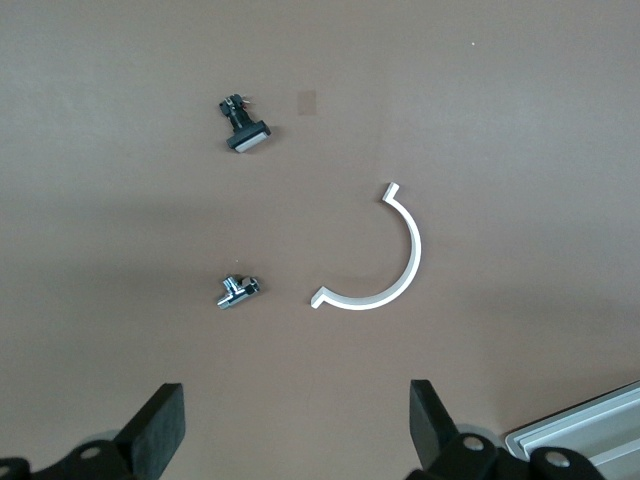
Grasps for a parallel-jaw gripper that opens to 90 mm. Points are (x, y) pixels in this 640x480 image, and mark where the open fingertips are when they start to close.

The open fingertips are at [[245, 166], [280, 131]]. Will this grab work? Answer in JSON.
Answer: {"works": false, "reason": "slips"}

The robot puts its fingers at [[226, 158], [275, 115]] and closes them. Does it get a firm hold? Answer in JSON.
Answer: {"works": true}

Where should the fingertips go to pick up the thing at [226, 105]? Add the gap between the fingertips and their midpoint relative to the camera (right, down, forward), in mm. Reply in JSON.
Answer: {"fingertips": [[219, 139], [256, 112]], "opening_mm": 58, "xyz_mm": [-105, -146, 476]}

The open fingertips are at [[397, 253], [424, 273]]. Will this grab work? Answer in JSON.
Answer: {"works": true}

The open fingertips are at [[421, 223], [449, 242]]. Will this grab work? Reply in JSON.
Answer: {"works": false, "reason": "misses"}

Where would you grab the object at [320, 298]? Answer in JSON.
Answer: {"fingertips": [[394, 272], [412, 284]]}

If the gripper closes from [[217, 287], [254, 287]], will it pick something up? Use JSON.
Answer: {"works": false, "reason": "finger_hits_object"}

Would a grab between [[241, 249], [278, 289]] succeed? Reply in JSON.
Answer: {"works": false, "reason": "misses"}

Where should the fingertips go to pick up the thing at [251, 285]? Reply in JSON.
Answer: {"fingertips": [[225, 269], [246, 304]]}

